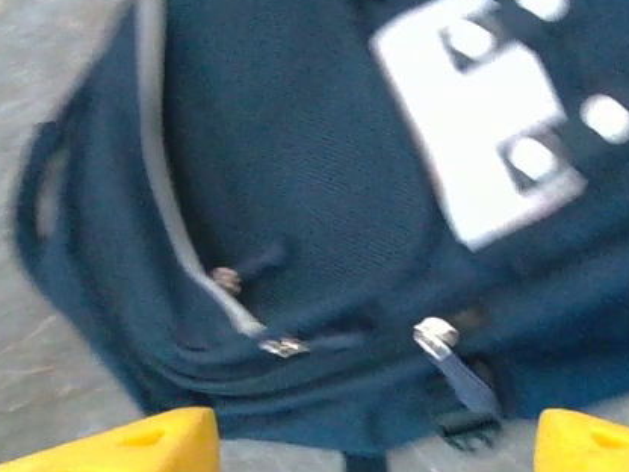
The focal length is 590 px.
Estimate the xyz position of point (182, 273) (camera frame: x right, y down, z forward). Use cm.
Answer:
(-6.5, 1.8, 30.3)

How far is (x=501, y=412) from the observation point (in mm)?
248

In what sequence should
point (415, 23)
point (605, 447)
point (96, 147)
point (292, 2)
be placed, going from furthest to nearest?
point (96, 147) → point (292, 2) → point (415, 23) → point (605, 447)

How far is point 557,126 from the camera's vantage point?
0.23m

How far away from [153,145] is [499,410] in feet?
0.69

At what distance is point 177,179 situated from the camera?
1.041 ft

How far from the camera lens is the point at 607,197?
22.4 cm

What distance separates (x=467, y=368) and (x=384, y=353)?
38 mm

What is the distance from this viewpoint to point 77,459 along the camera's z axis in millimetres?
77

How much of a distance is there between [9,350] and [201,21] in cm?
27.3

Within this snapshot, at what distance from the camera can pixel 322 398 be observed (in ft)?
0.91

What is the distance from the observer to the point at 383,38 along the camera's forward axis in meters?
0.27

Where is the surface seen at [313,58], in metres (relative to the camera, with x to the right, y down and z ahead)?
(0.000, -0.086, 0.283)

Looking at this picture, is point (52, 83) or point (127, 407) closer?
point (127, 407)

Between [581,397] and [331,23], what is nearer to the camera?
[581,397]

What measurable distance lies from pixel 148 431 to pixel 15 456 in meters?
0.38

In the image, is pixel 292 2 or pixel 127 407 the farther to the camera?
pixel 127 407

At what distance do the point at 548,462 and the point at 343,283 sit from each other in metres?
0.17

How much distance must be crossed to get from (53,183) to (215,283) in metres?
0.16

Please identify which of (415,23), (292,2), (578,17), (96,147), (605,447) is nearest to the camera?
(605,447)

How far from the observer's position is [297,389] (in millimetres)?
283

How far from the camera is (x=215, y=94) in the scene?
1.013ft

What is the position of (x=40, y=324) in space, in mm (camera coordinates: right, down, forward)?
(-190, 61, 436)
